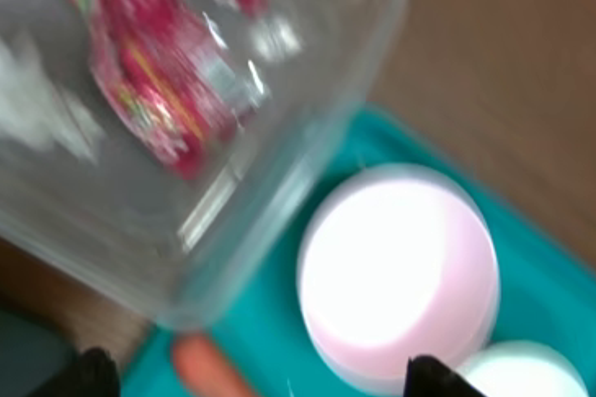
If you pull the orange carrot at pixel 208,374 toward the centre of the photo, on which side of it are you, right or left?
Right.
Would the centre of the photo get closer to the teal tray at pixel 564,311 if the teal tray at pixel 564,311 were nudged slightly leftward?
Yes.
